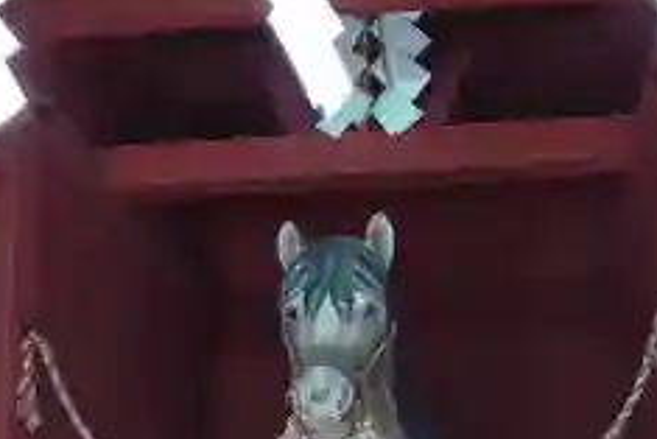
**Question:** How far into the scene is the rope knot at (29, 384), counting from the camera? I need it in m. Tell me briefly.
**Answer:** 4.58 m, roughly.

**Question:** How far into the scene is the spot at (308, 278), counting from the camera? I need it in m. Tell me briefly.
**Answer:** 4.61 m, roughly.

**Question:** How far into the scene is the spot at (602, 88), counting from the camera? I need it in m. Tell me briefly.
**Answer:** 5.74 m, roughly.

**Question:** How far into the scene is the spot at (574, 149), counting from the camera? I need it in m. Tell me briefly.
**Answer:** 5.02 m, roughly.

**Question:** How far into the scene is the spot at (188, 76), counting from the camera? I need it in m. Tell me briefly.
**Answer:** 5.62 m, roughly.

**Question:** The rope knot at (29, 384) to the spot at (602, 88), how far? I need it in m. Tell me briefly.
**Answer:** 1.98 m or so.

